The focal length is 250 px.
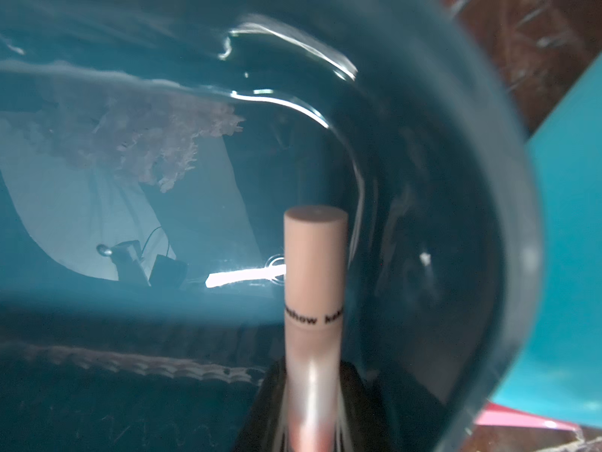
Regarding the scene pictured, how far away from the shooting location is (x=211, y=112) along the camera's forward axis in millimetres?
82

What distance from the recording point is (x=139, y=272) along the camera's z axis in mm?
119

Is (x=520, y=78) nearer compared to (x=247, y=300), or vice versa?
(x=520, y=78)

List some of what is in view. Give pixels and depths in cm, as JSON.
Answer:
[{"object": "pale pink lipstick", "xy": [315, 266], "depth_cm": 6.9}]

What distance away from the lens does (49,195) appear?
104mm

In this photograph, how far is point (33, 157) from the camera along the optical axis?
9.7cm

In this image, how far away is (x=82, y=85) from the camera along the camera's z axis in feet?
0.278

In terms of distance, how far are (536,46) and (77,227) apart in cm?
17.7

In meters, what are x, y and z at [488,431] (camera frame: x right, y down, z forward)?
(0.126, 0.129, 0.165)

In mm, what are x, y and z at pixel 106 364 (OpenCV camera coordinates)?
(-103, 69, 139)

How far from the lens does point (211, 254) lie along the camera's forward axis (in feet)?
0.361

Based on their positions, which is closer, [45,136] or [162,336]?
[45,136]

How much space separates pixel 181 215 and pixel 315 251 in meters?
0.063

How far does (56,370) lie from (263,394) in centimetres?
14.1

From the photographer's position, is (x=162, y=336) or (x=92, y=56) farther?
(x=162, y=336)

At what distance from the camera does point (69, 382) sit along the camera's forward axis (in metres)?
0.137

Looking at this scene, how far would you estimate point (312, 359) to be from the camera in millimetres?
75

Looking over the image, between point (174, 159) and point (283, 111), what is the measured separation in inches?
1.71
